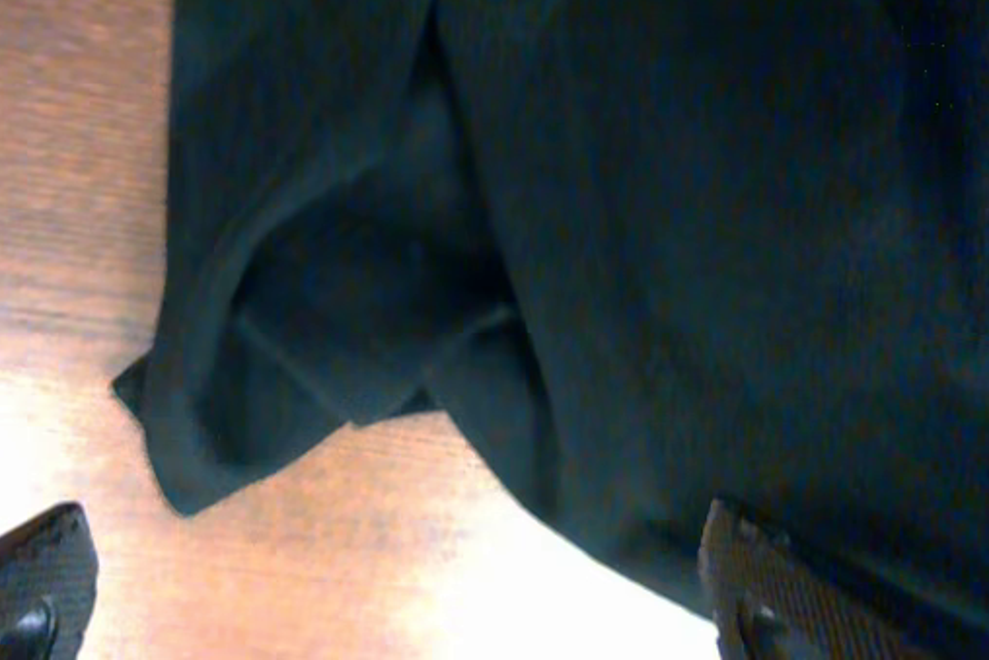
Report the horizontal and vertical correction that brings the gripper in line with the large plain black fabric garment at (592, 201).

5.3 cm to the right; 2.3 cm up

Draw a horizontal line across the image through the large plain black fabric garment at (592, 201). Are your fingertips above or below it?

Below

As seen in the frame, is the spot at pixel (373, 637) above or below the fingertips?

Below

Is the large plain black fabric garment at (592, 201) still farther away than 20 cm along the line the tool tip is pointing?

No

